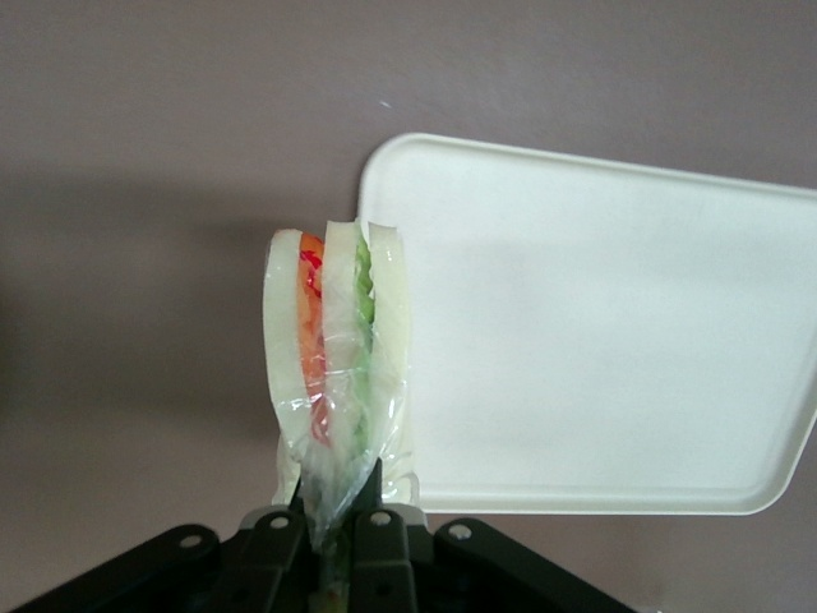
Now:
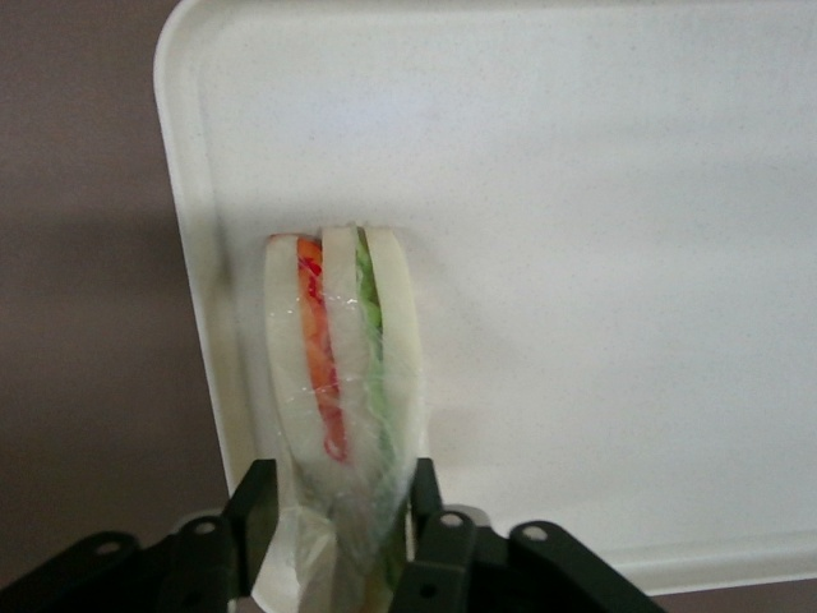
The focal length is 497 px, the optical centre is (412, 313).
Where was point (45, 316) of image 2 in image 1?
[256, 294]
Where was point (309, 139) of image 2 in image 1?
[436, 220]
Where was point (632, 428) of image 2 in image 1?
[581, 413]
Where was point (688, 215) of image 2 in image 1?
[632, 294]
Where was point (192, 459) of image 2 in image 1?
hidden
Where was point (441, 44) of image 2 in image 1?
[518, 182]
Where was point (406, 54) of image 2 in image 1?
[499, 184]
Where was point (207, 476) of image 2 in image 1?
hidden
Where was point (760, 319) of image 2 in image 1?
[662, 359]
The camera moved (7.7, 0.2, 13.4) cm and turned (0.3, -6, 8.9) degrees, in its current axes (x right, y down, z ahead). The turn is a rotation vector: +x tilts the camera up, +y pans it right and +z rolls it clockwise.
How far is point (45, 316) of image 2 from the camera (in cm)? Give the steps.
Match in image 1: (256, 294)
Lens distortion: small
Corrected for the turn = (256, 294) rotated by (-0.3, 6, -8.9) degrees = (311, 317)
Shift in x = 311 − 45 = 266 px
Pixels from centre = 311 − 412 = -101 px
Depth = (focal length × move right − pixels from centre × move ahead) / shift = (497 × 7.7 − (-101) × 13.4) / 266 = (3826.9 − (-1353.4)) / 266 = 5180.3 / 266 = 19.5 cm
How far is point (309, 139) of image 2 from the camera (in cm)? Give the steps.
Match in image 1: (436, 220)
Lens distortion: small
Corrected for the turn = (436, 220) rotated by (-0.3, 6, -8.9) degrees = (474, 215)
Shift in x = 474 − 309 = 165 px
Pixels from centre = 474 − 412 = 62 px
Depth = (focal length × move right − pixels from centre × move ahead) / shift = (497 × 7.7 − 62 × 13.4) / 165 = (3826.9 − 830.8) / 165 = 2996.1 / 165 = 18.2 cm
